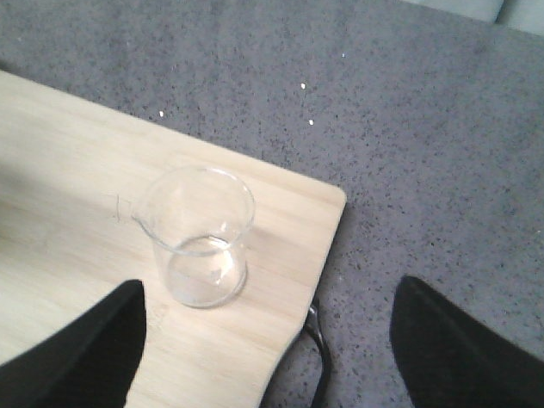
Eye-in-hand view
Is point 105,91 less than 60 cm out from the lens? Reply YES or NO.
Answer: YES
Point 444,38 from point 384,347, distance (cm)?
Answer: Roughly 35.2 cm.
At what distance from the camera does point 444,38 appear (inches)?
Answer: 17.5 in, roughly.
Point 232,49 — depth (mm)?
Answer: 394 mm from the camera.
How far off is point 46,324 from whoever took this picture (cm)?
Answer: It's 20.7 cm away.
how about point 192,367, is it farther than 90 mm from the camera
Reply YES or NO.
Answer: YES
